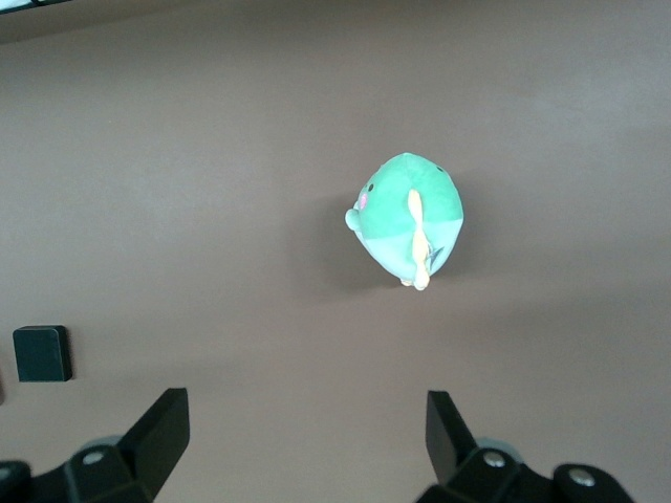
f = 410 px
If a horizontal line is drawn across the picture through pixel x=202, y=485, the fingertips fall above it.
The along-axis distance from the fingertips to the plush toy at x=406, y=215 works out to 8.5 in.
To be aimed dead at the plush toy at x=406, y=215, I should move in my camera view up.
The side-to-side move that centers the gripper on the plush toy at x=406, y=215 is 3.0 in right.
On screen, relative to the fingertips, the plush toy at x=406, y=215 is higher.
